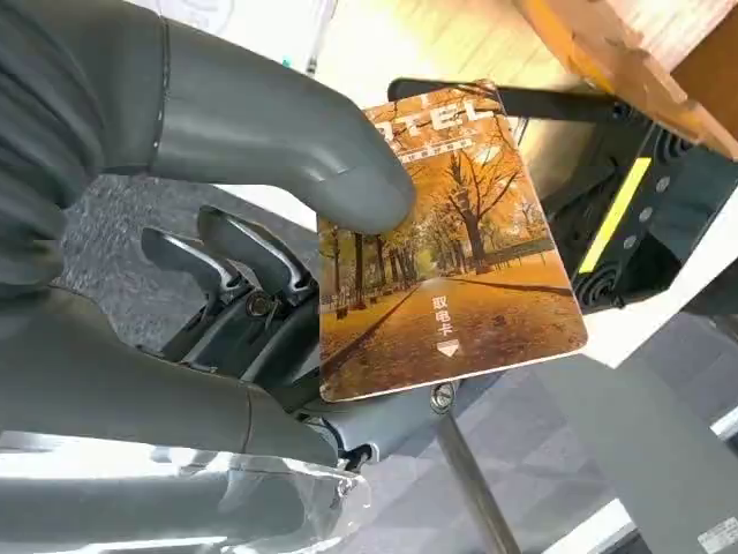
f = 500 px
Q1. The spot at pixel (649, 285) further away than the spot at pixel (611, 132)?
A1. Yes

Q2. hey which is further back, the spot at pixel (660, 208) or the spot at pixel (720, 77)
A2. spot at pixel (660, 208)

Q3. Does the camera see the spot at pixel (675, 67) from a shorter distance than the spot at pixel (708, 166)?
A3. Yes

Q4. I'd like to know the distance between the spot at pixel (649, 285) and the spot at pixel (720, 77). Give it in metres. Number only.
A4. 0.206

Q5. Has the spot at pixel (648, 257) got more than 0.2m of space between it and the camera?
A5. Yes

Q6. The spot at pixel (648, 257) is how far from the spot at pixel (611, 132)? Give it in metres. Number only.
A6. 0.112

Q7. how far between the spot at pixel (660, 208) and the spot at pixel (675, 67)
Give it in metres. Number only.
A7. 0.120

